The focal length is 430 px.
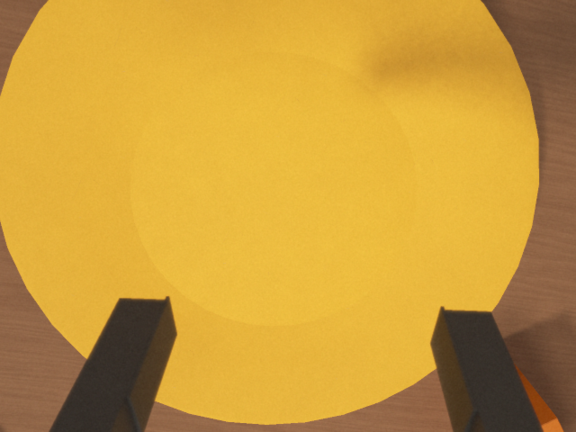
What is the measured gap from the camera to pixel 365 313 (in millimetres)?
257

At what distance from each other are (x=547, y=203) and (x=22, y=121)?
0.907 feet

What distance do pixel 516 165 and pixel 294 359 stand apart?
166 millimetres

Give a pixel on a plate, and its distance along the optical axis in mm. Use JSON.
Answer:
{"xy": [268, 186], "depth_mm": 233}

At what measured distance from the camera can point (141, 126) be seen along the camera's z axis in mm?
221

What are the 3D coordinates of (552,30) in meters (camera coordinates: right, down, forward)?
(0.133, -0.093, 0.212)

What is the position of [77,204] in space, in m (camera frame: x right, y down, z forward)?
(-0.107, -0.006, 0.226)

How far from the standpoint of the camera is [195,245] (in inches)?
9.57

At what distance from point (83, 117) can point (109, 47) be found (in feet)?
0.118

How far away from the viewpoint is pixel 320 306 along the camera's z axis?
0.258 m

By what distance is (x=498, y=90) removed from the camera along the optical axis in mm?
202

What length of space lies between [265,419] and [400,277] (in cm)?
11.8

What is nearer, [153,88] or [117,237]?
[153,88]

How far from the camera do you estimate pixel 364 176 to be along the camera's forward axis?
232mm

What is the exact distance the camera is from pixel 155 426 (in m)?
0.290

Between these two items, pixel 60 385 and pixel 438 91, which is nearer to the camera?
pixel 438 91

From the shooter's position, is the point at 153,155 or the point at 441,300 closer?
the point at 153,155

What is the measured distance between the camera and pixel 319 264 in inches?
9.79
